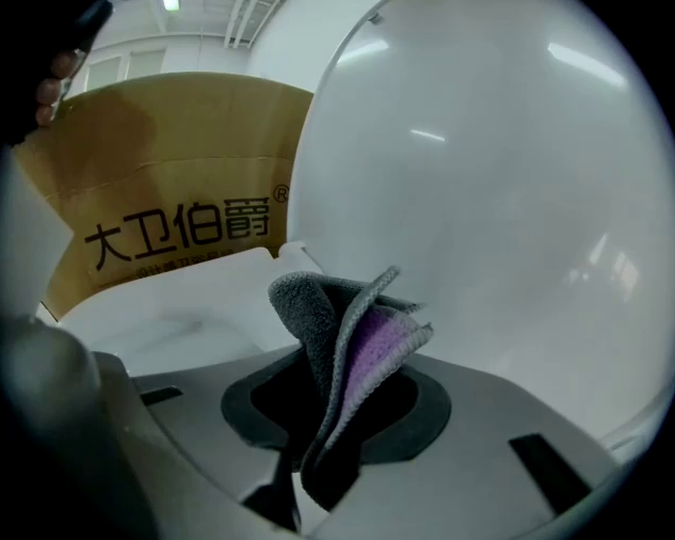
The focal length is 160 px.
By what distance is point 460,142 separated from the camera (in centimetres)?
5.9

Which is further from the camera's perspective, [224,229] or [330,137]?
[224,229]

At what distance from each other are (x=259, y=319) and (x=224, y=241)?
204mm

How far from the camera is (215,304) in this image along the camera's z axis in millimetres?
134

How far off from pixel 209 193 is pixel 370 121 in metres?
0.25

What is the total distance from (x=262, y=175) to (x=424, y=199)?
0.854 feet

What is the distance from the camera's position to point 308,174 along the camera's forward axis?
15.3 centimetres

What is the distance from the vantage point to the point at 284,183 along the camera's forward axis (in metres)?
0.26

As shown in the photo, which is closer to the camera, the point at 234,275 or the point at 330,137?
the point at 330,137

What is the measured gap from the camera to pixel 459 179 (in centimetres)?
6.6

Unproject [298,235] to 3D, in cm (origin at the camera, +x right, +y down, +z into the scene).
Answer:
(-5.1, -4.4, 19.9)

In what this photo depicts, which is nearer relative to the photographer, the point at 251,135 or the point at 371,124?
the point at 371,124

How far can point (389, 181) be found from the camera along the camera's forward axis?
96mm

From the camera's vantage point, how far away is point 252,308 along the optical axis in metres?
0.14

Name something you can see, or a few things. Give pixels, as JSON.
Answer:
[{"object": "folded grey-and-purple fleece cloth", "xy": [350, 338]}, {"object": "raised white plastic toilet lid", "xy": [500, 177]}]

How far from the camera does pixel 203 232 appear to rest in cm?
22.2

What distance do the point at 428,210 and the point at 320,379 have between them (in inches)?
4.65

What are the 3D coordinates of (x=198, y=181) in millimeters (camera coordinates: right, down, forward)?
(-208, -130, 177)
